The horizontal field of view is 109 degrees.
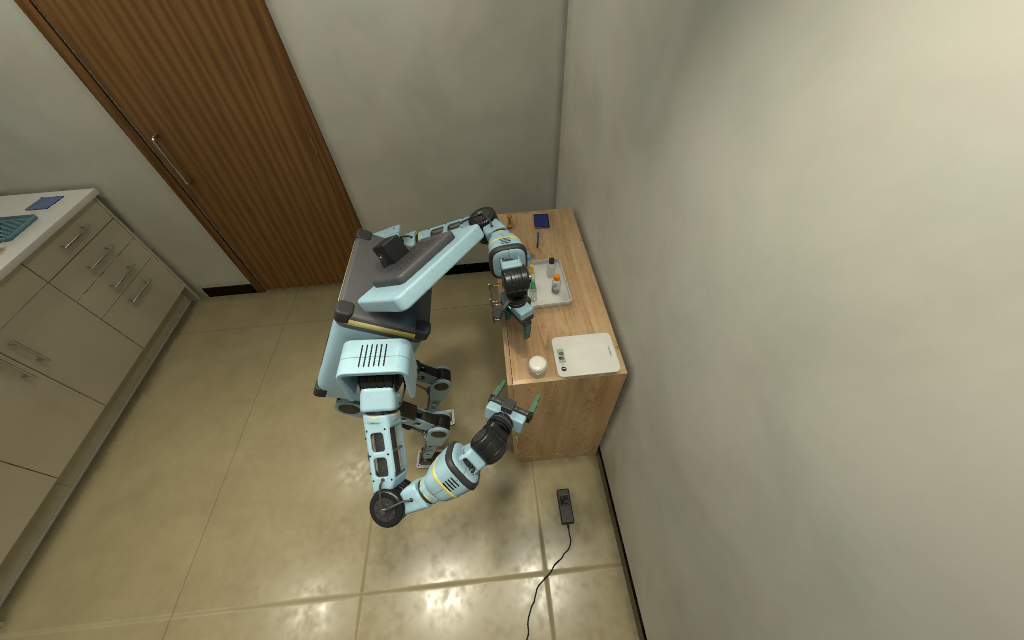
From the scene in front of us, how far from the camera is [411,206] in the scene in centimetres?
233.9

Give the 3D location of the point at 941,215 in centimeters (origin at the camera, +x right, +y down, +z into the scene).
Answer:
(41.3, -10.1, 35.2)

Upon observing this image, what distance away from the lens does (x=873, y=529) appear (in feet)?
1.48

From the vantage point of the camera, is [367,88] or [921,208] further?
[367,88]

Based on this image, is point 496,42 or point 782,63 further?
point 496,42

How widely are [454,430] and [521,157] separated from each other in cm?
161.8

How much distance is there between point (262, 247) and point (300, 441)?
1353 millimetres

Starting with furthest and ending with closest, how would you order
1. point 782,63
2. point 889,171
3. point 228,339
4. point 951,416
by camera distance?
point 228,339, point 782,63, point 889,171, point 951,416

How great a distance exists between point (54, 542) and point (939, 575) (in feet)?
10.08

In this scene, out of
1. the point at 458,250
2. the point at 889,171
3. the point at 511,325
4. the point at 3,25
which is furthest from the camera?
the point at 3,25

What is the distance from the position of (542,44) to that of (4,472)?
121.65 inches

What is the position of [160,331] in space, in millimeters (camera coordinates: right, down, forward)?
(-2371, 78, 2469)

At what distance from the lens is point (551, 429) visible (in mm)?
1596

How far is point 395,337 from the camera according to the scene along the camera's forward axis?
1001 mm

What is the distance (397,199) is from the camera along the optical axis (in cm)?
229.2

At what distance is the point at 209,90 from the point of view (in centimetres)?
176.1

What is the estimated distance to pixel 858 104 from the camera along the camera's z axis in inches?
16.53

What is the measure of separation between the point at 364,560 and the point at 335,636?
0.27 m

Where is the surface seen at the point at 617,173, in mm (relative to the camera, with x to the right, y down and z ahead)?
(352, -489, 1220)

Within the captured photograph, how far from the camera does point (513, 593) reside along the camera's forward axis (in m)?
1.56

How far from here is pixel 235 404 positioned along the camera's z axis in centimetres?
217.7

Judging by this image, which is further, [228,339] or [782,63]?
[228,339]

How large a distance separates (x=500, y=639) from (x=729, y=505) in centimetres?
124.5
